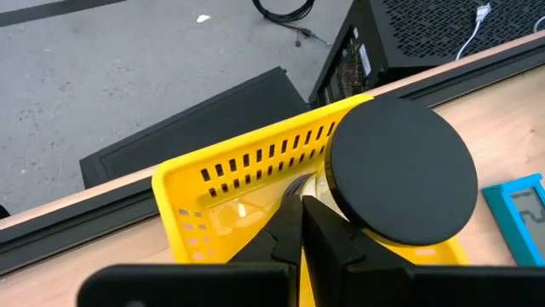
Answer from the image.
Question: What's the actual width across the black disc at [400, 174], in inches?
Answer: approximately 1.8 inches

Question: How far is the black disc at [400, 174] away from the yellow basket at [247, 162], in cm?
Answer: approximately 8.1 centimeters

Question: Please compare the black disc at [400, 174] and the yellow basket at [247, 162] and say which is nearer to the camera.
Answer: the black disc

